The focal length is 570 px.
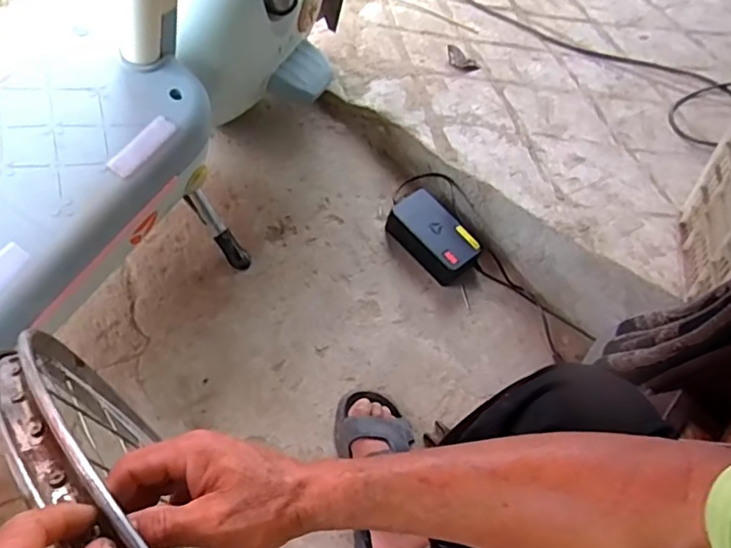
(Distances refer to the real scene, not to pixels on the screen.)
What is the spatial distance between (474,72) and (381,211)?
15.14 inches

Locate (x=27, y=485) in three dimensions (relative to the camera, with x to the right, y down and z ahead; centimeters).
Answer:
(-19.7, 12.3, 31.1)

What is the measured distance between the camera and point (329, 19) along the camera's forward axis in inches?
46.65

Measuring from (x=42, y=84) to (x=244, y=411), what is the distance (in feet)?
1.674

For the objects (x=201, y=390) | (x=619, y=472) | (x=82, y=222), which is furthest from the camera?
(x=201, y=390)

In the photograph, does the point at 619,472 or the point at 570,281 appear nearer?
the point at 619,472

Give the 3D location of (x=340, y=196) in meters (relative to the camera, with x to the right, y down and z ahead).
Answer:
(-0.050, -0.142, 1.079)

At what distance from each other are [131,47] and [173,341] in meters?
0.422

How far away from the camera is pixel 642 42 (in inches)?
51.69

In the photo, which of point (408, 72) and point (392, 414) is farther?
point (408, 72)

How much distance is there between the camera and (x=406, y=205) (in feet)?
3.395

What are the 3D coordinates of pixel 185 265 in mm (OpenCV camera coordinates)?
(-306, -12, 951)

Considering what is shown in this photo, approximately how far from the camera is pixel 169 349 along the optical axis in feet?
2.861

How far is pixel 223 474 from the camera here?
32.3 cm

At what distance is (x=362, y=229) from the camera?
3.471 ft

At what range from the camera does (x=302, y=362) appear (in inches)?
35.41

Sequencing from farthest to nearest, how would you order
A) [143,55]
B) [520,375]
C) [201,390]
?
[520,375] → [201,390] → [143,55]

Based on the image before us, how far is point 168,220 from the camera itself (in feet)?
3.244

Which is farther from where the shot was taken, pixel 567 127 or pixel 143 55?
pixel 567 127

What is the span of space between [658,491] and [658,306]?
2.152 ft

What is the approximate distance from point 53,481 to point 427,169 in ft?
2.894

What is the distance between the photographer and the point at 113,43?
0.752 meters

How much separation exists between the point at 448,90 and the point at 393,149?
0.586ft
